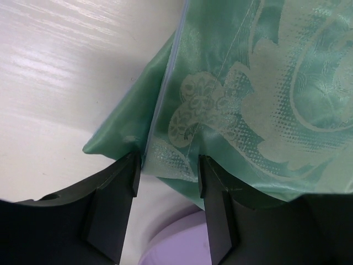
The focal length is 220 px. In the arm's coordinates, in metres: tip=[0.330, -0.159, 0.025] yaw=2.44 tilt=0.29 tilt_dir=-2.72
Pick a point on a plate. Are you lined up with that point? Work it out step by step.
Plate: at (182, 243)
Spot straight below the gripper: (167, 158)
Error right in the image ≈ 0.013 m
Error up in the image ≈ -0.127 m
Image right, in the arm's axes = (cos(yaw), sin(yaw)) = (cos(2.44), sin(2.44)) = (-0.764, 0.645)
Image up, in the arm's axes = (-sin(yaw), cos(yaw)) = (-0.645, -0.764)
Move = error right * image right + error up * image up = 0.013 * (-0.764, 0.645) + (-0.127) * (-0.645, -0.764) = (0.072, 0.105) m
Target = tip + move = (0.330, -0.159) + (0.072, 0.105) = (0.402, -0.054) m
Distance to move = sqrt(0.072^2 + 0.105^2) = 0.127 m
Lined up (within 0.02 m)? 0.127 >= 0.02, so no
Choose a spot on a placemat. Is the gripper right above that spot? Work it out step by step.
Placemat: at (265, 82)
Spot straight below the gripper: (167, 158)
Error right in the image ≈ 0.060 m
Error up in the image ≈ 0.051 m
Image right, in the arm's axes = (cos(yaw), sin(yaw)) = (cos(2.44), sin(2.44)) = (-0.764, 0.645)
Image up, in the arm's axes = (-sin(yaw), cos(yaw)) = (-0.645, -0.764)
Move = error right * image right + error up * image up = 0.060 * (-0.764, 0.645) + 0.051 * (-0.645, -0.764) = (-0.079, 0.000) m
Target = tip + move = (0.330, -0.159) + (-0.079, 0.000) = (0.251, -0.159) m
Distance to move = sqrt((-0.079)^2 + 0.000^2) = 0.079 m
Lined up (within 0.02 m)? 0.079 >= 0.02, so no
